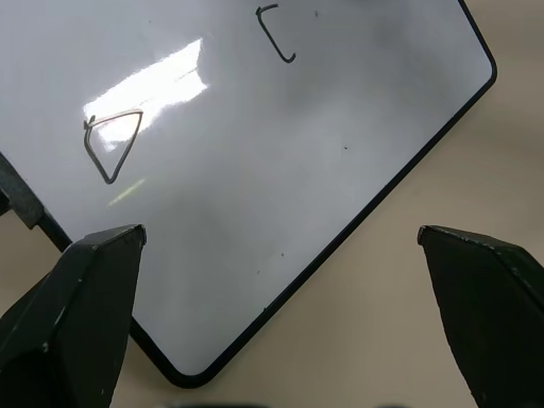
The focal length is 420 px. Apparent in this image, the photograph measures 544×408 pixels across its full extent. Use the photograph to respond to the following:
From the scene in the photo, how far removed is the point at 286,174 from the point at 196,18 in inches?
3.00

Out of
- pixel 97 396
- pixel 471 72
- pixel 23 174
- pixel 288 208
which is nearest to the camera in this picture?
pixel 97 396

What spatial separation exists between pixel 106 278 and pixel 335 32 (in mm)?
178

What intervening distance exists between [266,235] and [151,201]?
5.2cm

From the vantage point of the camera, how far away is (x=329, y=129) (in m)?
0.204

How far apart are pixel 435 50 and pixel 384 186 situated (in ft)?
0.303

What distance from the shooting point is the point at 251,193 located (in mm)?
180

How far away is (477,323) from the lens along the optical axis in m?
0.081

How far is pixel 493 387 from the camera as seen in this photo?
3.01 inches

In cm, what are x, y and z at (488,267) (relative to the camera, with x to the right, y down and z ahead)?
(4.0, 1.2, 7.8)

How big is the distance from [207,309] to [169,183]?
2.04 inches

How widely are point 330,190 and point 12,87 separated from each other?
0.137m

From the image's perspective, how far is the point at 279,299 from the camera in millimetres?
182

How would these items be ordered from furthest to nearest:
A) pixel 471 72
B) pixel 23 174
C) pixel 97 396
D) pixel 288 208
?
1. pixel 471 72
2. pixel 288 208
3. pixel 23 174
4. pixel 97 396

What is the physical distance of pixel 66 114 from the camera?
143 millimetres

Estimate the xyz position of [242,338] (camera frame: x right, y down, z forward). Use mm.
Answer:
(-12, 55, 172)

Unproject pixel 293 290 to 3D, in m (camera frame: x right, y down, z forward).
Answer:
(0.009, 0.038, 0.186)

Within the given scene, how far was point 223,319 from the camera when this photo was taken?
0.168 meters

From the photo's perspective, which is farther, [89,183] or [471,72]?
[471,72]

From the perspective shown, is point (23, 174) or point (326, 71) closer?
point (23, 174)

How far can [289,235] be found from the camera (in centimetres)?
18.8

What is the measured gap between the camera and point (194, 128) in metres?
0.168

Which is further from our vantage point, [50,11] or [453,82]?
[453,82]
